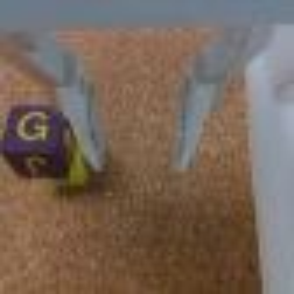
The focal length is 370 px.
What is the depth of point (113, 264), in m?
0.254
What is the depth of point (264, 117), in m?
0.198
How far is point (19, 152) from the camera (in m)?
0.220
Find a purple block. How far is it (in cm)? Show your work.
Position in the image: (33, 145)
Edges: (36, 106), (36, 176)
Span in the image = 176 − 106 = 70 px
True span ≈ 4.5 cm
Distance = focal length × true span ÷ span in the image = 370 × 4.5 ÷ 70 = 23.8 cm
